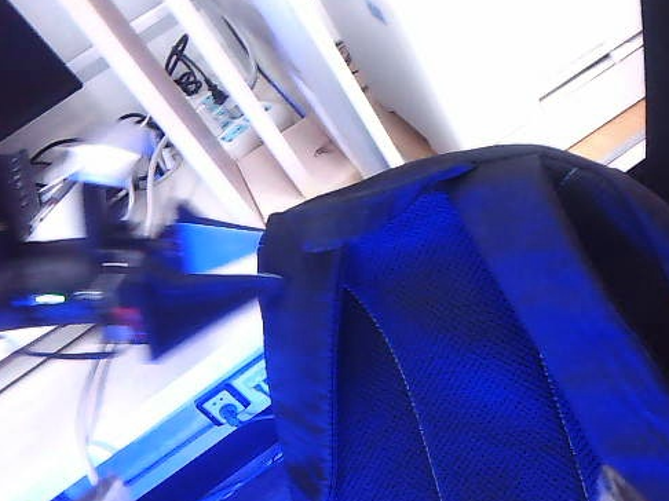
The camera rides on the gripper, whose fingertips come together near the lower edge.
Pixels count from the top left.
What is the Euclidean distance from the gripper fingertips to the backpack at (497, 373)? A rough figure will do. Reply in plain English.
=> About 32 cm straight-line.
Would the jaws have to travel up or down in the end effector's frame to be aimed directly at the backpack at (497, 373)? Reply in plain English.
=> It's down in the gripper's frame.
